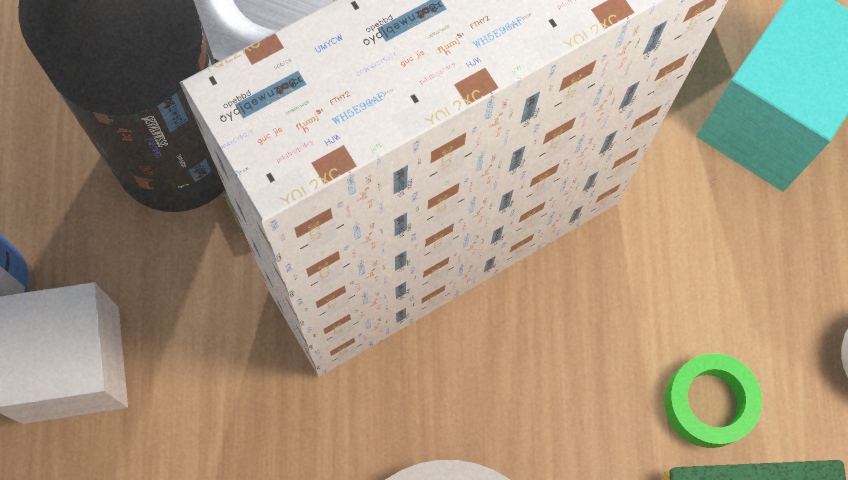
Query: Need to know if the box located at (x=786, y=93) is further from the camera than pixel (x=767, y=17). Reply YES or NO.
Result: NO
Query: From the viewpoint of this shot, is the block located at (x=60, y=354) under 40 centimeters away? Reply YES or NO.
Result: NO
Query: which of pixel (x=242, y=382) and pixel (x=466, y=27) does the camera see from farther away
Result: pixel (x=242, y=382)
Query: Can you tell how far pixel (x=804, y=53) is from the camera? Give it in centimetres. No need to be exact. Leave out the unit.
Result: 66
